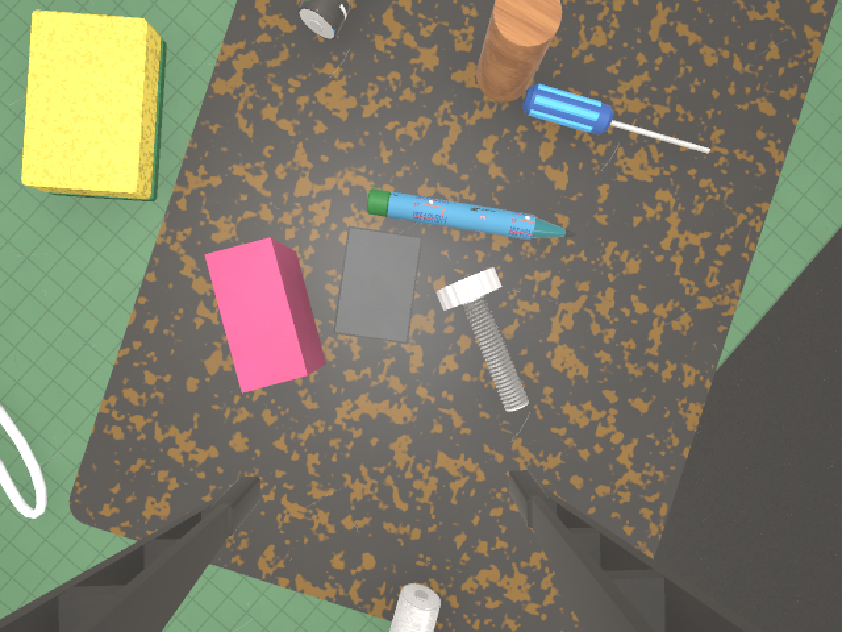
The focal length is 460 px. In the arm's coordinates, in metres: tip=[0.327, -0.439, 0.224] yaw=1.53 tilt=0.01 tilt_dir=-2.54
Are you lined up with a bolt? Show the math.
Bolt: pixel (487, 333)
Spot straight below the gripper: (397, 404)
Error right in the image ≈ 0.055 m
Error up in the image ≈ 0.046 m
Image right, in the arm's axes = (cos(yaw), sin(yaw)) = (cos(1.53), sin(1.53)) = (0.041, 0.999)
Image up, in the arm's axes = (-sin(yaw), cos(yaw)) = (-0.999, 0.041)
Move = error right × image right + error up × image up = 0.055 × (0.041, 0.999) + 0.046 × (-0.999, 0.041) = (-0.044, 0.057) m
Goal = tip + move = (0.327, -0.439) + (-0.044, 0.057) = (0.283, -0.382) m
Distance to move = √((-0.044)² + 0.057²) = 0.072 m
Lined up (within 0.02 m)? 0.072 ≥ 0.02, so no
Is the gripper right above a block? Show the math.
Block: pixel (378, 285)
Spot straight below the gripper: (397, 404)
Error right in the image ≈ -0.009 m
Error up in the image ≈ 0.076 m
Image right, in the arm's axes = (cos(yaw), sin(yaw)) = (cos(1.53), sin(1.53)) = (0.041, 0.999)
Image up, in the arm's axes = (-sin(yaw), cos(yaw)) = (-0.999, 0.041)
Move = error right × image right + error up × image up = -0.009 × (0.041, 0.999) + 0.076 × (-0.999, 0.041) = (-0.076, -0.006) m
Goal = tip + move = (0.327, -0.439) + (-0.076, -0.006) = (0.251, -0.445) m
Distance to move = √((-0.076)² + (-0.006)²) = 0.076 m
Lined up (within 0.02 m)? 0.076 ≥ 0.02, so no
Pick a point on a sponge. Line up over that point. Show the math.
Sponge: pixel (94, 105)
Spot straight below the gripper: (397, 404)
Error right in the image ≈ -0.178 m
Error up in the image ≈ 0.185 m
Image right, in the arm's axes = (cos(yaw), sin(yaw)) = (cos(1.53), sin(1.53)) = (0.041, 0.999)
Image up, in the arm's axes = (-sin(yaw), cos(yaw)) = (-0.999, 0.041)
Move = error right × image right + error up × image up = -0.178 × (0.041, 0.999) + 0.185 × (-0.999, 0.041) = (-0.192, -0.170) m
Goal = tip + move = (0.327, -0.439) + (-0.192, -0.170) = (0.135, -0.609) m
Distance to move = √((-0.192)² + (-0.170)²) = 0.256 m
Already lined up (within 0.02 m)? 0.256 ≥ 0.02, so no
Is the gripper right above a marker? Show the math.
Marker: pixel (461, 216)
Spot straight below the gripper: (397, 404)
Error right in the image ≈ 0.041 m
Error up in the image ≈ 0.119 m
Image right, in the arm's axes = (cos(yaw), sin(yaw)) = (cos(1.53), sin(1.53)) = (0.041, 0.999)
Image up, in the arm's axes = (-sin(yaw), cos(yaw)) = (-0.999, 0.041)
Move = error right × image right + error up × image up = 0.041 × (0.041, 0.999) + 0.119 × (-0.999, 0.041) = (-0.117, 0.046) m
Goal = tip + move = (0.327, -0.439) + (-0.117, 0.046) = (0.210, -0.393) m
Distance to move = √((-0.117)² + 0.046²) = 0.126 m
Lined up (within 0.02 m)? 0.126 ≥ 0.02, so no
